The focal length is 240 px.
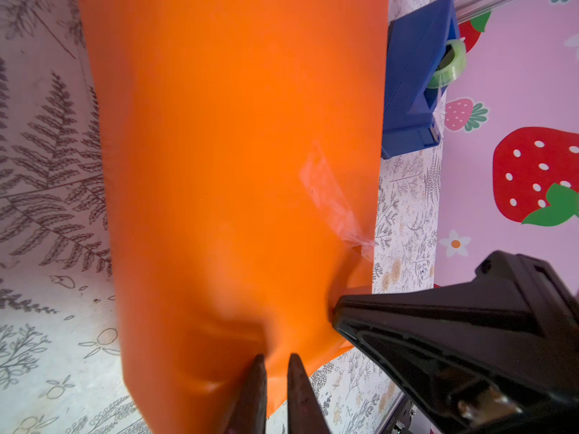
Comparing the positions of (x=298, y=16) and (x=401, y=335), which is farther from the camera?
(x=401, y=335)

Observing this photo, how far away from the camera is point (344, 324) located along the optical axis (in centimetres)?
12.4

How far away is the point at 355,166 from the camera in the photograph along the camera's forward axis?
0.127 meters

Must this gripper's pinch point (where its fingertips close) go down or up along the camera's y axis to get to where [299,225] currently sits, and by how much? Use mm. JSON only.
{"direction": "up", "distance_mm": 51}

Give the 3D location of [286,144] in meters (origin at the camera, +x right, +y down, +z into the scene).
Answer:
(-0.001, -0.024, 0.088)

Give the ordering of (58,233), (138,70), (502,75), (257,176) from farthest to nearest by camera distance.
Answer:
1. (502,75)
2. (58,233)
3. (257,176)
4. (138,70)

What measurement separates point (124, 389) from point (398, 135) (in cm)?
31.9

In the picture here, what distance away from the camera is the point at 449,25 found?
0.283m

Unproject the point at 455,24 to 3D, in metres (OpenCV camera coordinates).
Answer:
(0.192, -0.209, 0.303)

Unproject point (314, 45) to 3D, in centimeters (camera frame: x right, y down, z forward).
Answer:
(0.9, -6.0, 9.5)

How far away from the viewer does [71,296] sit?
108mm

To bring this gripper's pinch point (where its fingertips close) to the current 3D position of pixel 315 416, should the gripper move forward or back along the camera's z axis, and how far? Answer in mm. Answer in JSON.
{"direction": "back", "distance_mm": 29}

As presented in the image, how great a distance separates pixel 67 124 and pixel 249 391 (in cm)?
12.9

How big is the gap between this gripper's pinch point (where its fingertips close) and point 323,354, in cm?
4.3

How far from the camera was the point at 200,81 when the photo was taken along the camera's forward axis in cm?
6.4

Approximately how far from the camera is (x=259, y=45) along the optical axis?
7.6cm

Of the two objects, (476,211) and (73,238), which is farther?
(476,211)

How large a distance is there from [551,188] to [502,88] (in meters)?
0.215

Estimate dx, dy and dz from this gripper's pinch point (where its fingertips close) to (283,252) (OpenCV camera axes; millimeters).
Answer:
(3, -42, 2)

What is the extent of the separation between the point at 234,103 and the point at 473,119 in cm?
68.6

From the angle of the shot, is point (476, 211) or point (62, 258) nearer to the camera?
point (62, 258)

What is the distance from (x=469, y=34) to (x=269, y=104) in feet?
2.394

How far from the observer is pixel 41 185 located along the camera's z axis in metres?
0.100

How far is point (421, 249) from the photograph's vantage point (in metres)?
0.503

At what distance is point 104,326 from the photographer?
118 millimetres

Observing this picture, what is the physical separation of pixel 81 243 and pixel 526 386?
0.191 meters

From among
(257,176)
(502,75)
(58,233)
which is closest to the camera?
(257,176)
